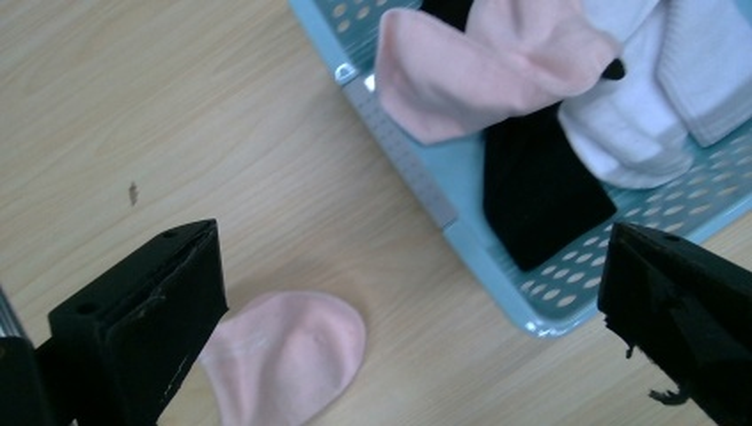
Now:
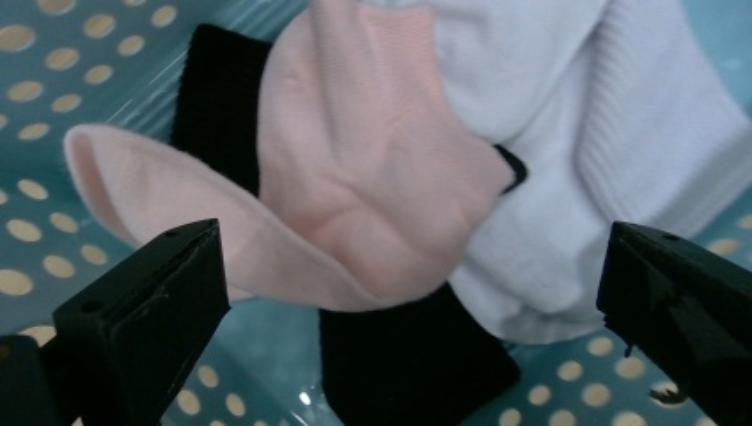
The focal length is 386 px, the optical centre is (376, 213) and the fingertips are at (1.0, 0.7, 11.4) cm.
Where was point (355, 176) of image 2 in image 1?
[531, 47]
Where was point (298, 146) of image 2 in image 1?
[495, 36]
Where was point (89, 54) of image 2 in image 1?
out of view
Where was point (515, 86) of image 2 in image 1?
[621, 13]
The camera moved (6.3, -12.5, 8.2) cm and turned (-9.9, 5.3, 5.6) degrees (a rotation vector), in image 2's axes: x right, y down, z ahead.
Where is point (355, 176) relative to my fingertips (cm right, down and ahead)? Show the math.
Match in image 1: (531, 47)
Lens distortion: small
With the camera's turn undone = (531, 47) rotated by (9.9, -5.3, -5.6) degrees = (483, -46)
Shift in y = -46 - 176 = -222 px
Pixels from centre = -46 - 213 = -259 px
Depth = (focal length * move down - pixels from centre * move ahead) / shift = (386 * (-12.5) - (-259) * 8.2) / (-222) = (-4825 - (-2123.8)) / (-222) = -2701.2 / (-222) = 12.2 cm
Right of the camera = (x - centre x) * depth / focal length = (355 - 376) * 12.2 / 386 = -0.7 cm
Down from the camera = (y - centre y) * depth / focal length = (176 - 213) * 12.2 / 386 = -1.2 cm
Offset = (right, down, depth) - fingertips = (-0.7, -1.2, 12.2) - (1.0, 0.7, 11.4) = (-1.7, -1.9, 0.8) cm
Between the fingers? maybe
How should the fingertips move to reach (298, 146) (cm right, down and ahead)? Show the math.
Match in image 1: (495, 36)
Lens distortion: small
With the camera's turn undone = (495, 36) rotated by (9.9, -5.3, -5.6) degrees = (445, -57)
Shift in y = -57 - 146 = -203 px
Pixels from centre = -57 - 213 = -270 px
Depth = (focal length * move down - pixels from centre * move ahead) / shift = (386 * (-12.5) - (-270) * 8.2) / (-203) = (-4825 - (-2214)) / (-203) = -2611 / (-203) = 12.9 cm
Right of the camera = (x - centre x) * depth / focal length = (298 - 376) * 12.9 / 386 = -2.6 cm
Down from the camera = (y - centre y) * depth / focal length = (146 - 213) * 12.9 / 386 = -2.2 cm
Offset = (right, down, depth) - fingertips = (-2.6, -2.2, 12.9) - (1.0, 0.7, 11.4) = (-3.6, -2.9, 1.5) cm
Between the fingers? no
